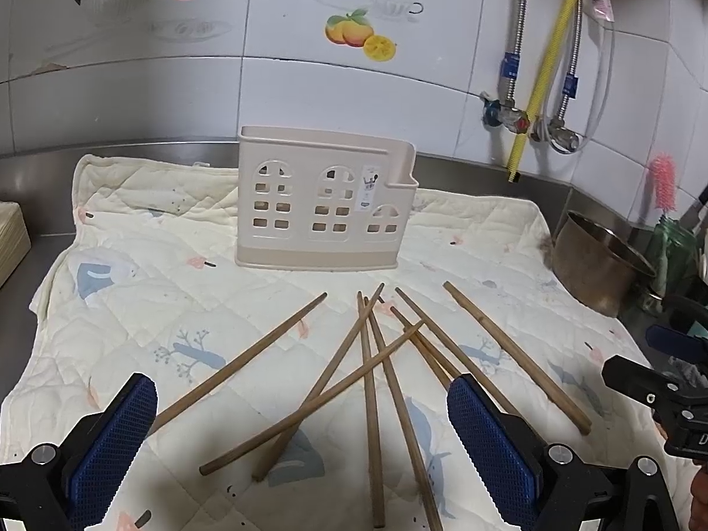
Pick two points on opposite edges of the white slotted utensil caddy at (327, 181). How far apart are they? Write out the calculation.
Real size: about 15.5 cm
Edges: (325, 269), (329, 131)
Apparent size = sqrt((329 - 325)^2 + (269 - 131)^2) = 138 px
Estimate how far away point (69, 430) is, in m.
0.193
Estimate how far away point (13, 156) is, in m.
0.353
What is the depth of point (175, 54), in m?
0.361
